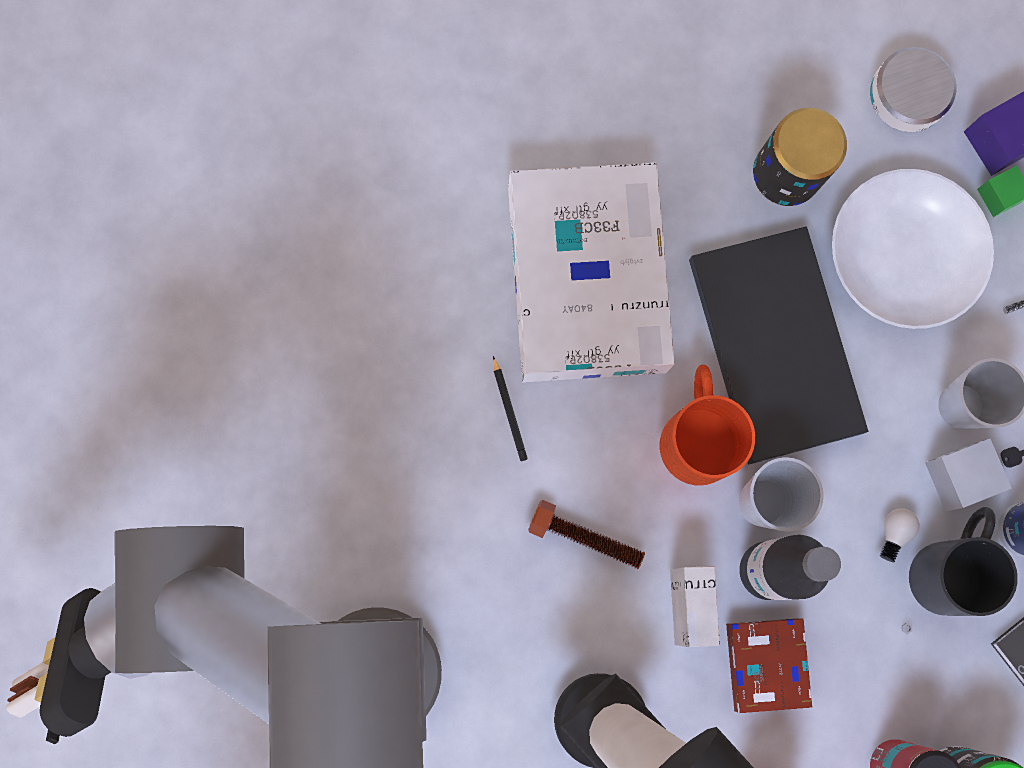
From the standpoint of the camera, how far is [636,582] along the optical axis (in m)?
1.565

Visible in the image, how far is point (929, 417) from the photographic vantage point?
5.261 ft

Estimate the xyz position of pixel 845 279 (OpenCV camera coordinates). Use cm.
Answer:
(34.6, -10.8, 159.5)

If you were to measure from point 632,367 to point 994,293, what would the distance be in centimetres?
40.7

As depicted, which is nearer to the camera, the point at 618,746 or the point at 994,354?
the point at 618,746

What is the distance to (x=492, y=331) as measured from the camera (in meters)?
1.596

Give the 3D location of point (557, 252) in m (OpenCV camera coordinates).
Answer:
(0.046, -0.132, 1.550)

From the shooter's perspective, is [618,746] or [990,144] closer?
[618,746]

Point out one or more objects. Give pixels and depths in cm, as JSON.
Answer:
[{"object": "can", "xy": [913, 89], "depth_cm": 161.8}, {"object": "cup", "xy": [984, 396], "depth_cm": 159.6}]

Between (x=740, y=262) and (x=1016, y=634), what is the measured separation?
0.469 meters

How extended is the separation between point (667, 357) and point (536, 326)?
135 mm

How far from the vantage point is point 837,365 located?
1.584m

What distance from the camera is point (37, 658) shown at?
5.009 feet

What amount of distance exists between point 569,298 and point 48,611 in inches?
23.88

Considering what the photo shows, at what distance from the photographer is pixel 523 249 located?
5.080ft

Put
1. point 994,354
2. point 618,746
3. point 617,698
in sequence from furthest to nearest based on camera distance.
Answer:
point 994,354
point 617,698
point 618,746

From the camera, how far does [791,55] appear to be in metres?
1.654

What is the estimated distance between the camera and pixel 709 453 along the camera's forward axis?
1.583 meters
